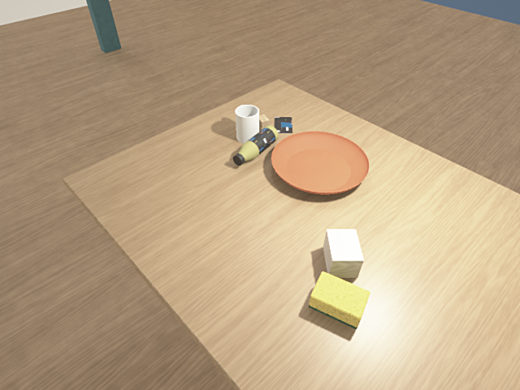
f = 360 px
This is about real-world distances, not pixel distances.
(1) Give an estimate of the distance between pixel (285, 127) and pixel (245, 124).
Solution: 16 centimetres.
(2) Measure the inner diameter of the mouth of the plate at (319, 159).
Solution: 24 centimetres.
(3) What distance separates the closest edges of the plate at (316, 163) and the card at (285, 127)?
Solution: 6 centimetres.
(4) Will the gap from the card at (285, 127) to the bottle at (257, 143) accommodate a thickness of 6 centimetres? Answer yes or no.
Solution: No.
